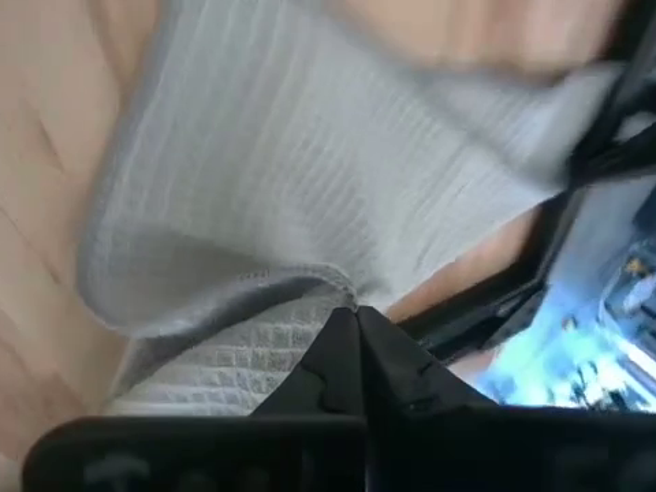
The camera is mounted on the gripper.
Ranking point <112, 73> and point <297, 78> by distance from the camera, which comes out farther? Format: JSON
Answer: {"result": "point <297, 78>"}
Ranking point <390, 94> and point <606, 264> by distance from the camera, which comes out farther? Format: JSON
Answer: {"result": "point <606, 264>"}
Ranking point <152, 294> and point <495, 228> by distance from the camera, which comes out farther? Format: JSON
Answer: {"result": "point <495, 228>"}
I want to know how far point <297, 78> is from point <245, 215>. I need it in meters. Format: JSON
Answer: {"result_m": 0.059}
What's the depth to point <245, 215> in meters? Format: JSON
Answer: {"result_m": 0.186}
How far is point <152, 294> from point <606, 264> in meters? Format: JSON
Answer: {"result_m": 3.701}
